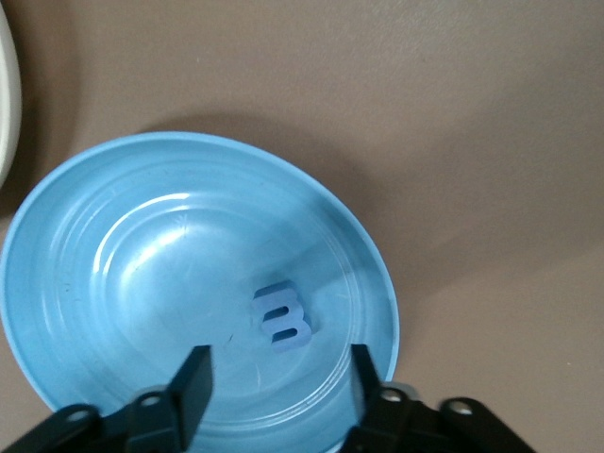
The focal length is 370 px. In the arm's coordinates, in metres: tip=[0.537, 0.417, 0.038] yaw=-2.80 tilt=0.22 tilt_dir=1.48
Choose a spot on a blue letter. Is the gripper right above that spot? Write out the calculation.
Blue letter: pixel (280, 318)
Spot straight below the gripper: (288, 323)
Error right in the image ≈ -0.004 m
Error up in the image ≈ 0.003 m
Image right, in the arm's axes = (cos(yaw), sin(yaw)) = (cos(-2.80), sin(-2.80)) = (-0.942, -0.335)
Image up, in the arm's axes = (-sin(yaw), cos(yaw)) = (0.335, -0.942)
Move = error right · image right + error up · image up = -0.004 · (-0.942, -0.335) + 0.003 · (0.335, -0.942) = (0.005, -0.001) m
Target = tip + move = (0.537, 0.417) + (0.005, -0.001) = (0.542, 0.416) m
Length of the move = √(0.005² + (-0.001)²) = 0.005 m
Lined up (within 0.02 m)? 0.005 < 0.02, so yes
